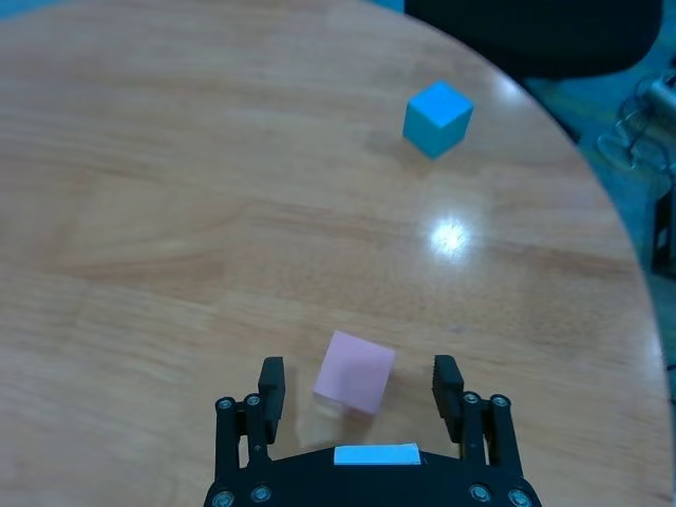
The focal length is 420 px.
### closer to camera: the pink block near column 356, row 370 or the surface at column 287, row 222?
pink block near column 356, row 370

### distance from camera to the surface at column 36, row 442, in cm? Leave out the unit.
20.2

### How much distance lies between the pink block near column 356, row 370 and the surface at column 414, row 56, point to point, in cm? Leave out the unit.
25.7

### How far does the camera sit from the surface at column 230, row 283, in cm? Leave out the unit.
23.9

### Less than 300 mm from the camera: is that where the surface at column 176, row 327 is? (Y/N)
Y

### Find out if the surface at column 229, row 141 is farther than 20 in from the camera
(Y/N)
N

